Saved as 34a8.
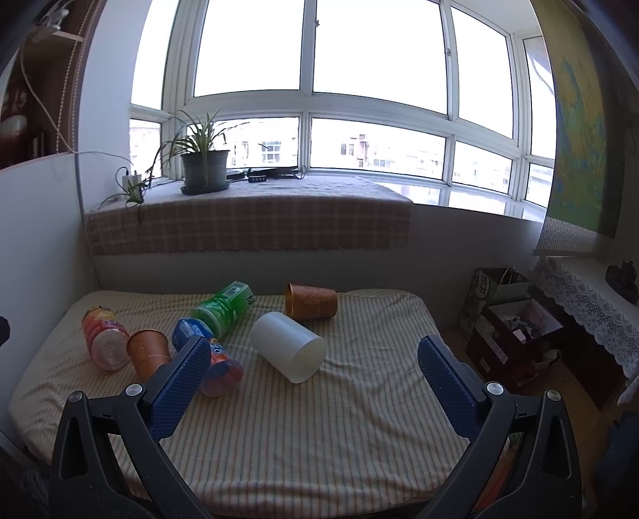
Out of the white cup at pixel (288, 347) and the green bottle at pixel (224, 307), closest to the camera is the white cup.
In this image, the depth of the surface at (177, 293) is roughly 60 centimetres.
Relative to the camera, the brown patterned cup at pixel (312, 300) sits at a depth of 41 centimetres.
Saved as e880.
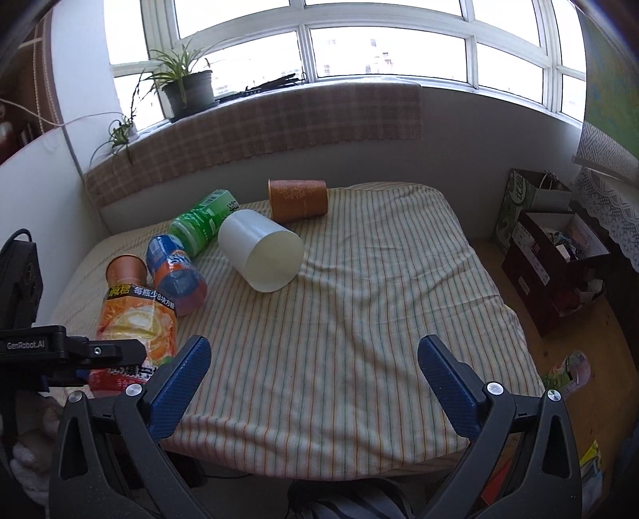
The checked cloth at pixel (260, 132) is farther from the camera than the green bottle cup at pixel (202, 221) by 11 centimetres.
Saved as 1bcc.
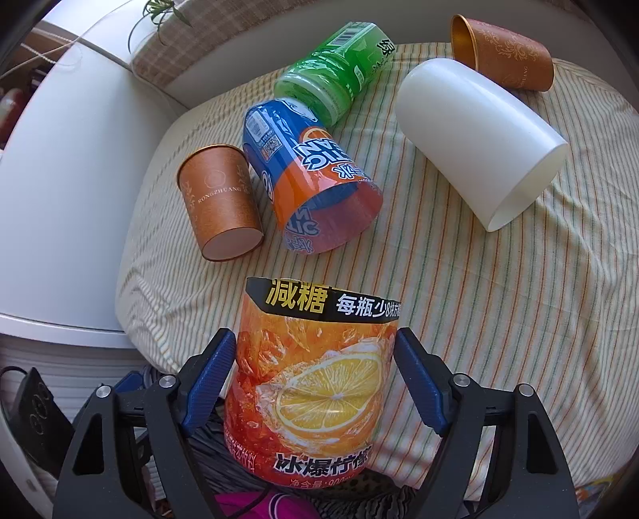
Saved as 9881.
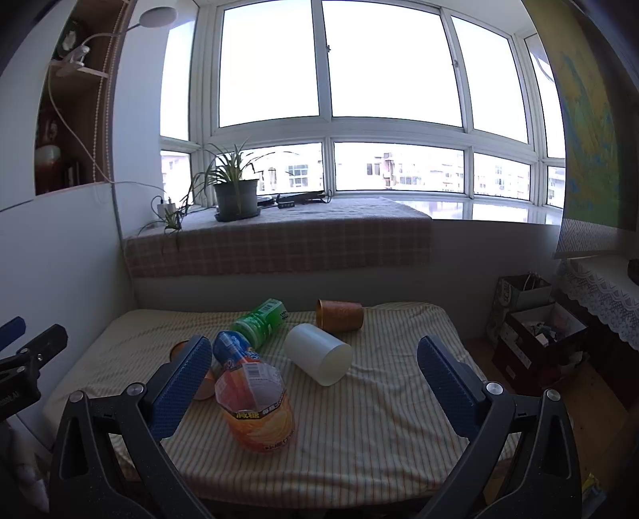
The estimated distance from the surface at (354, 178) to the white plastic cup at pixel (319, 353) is 116 centimetres.
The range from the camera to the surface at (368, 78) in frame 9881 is 108 centimetres.
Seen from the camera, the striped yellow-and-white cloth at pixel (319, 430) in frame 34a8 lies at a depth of 24 centimetres.
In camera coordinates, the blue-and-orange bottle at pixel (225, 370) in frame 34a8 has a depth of 27 centimetres.
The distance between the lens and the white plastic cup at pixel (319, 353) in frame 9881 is 33 centimetres.
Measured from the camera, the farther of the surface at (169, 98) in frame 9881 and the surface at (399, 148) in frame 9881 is the surface at (399, 148) in frame 9881.
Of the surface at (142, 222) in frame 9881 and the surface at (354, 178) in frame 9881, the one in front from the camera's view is the surface at (142, 222) in frame 9881.
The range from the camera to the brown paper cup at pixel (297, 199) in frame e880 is 33 centimetres.
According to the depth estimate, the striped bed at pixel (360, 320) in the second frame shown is 23 centimetres from the camera.
